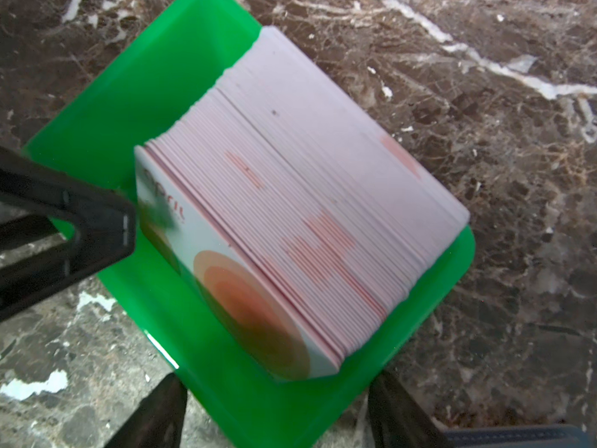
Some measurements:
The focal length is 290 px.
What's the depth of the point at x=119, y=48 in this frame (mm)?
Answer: Around 141 mm.
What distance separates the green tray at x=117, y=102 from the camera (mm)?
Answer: Its depth is about 102 mm.
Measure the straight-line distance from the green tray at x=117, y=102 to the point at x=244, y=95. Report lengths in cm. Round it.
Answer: Roughly 5 cm.
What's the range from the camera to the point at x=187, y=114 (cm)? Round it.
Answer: That's 8 cm.
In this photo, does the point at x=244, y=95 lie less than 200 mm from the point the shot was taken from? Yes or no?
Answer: yes
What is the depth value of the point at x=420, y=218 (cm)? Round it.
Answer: Estimated at 9 cm.
